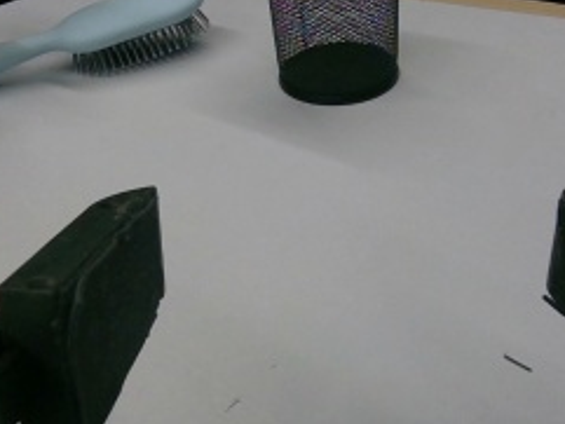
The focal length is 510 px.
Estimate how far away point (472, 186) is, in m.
0.254
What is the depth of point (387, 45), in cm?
31.7
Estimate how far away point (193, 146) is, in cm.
30.3
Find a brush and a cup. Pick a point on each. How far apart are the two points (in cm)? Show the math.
Brush: pixel (85, 29), depth: about 37.1 cm
Cup: pixel (336, 3), depth: about 28.6 cm
Difference across the image: about 17.9 cm
Depth difference = 37.1 - 28.6 = 8.5 cm
Distance = sqrt(difference across the image^2 + depth difference^2) = sqrt(17.9^2 + 8.5^2) = 19.8 cm
